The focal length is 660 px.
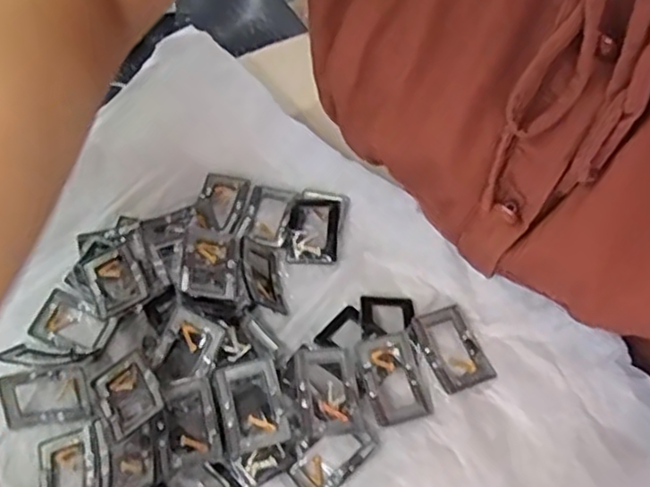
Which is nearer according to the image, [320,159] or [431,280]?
[431,280]

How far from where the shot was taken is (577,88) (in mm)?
218

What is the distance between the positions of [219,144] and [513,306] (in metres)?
0.200

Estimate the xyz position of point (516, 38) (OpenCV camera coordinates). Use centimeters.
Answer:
(6.6, -7.1, 22.7)

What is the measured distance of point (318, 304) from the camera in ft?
1.150

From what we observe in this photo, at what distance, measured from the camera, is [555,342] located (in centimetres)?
33.5

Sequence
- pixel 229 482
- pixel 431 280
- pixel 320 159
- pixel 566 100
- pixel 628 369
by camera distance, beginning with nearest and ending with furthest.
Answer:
pixel 566 100 < pixel 229 482 < pixel 628 369 < pixel 431 280 < pixel 320 159

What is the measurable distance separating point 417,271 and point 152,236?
0.147 m

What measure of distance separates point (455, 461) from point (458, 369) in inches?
1.81

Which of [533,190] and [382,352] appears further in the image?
[382,352]

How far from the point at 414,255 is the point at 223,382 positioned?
12.6cm

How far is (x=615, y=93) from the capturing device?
20.9cm

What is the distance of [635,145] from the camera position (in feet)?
0.704

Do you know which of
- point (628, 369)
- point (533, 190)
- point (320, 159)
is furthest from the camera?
point (320, 159)

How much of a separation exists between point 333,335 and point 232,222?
95mm

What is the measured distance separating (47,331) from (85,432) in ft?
0.216

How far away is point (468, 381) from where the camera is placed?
1.068 ft

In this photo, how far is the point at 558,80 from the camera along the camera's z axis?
0.744 feet

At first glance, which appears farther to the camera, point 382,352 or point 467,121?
point 382,352

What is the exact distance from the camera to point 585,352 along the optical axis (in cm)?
33.0

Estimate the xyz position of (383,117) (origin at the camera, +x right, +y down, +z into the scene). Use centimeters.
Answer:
(2.6, -5.7, 29.4)

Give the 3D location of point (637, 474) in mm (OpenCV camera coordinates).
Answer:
(140, 103, 300)

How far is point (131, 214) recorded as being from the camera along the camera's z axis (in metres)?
0.392
